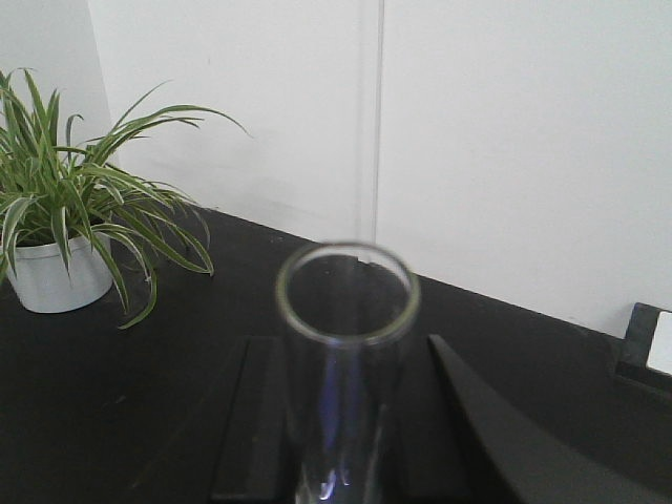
Q: Report the depth difference of pixel 418,181 with respect to pixel 476,396.
A: 30.1 inches
Q: What's the distance to pixel 284,108 from the camera position?
A: 37.3 inches
Q: Of the two, pixel 449,462 and pixel 347,75, which one is farther back?
A: pixel 347,75
Q: i need the depth for pixel 479,107
A: 29.7 inches
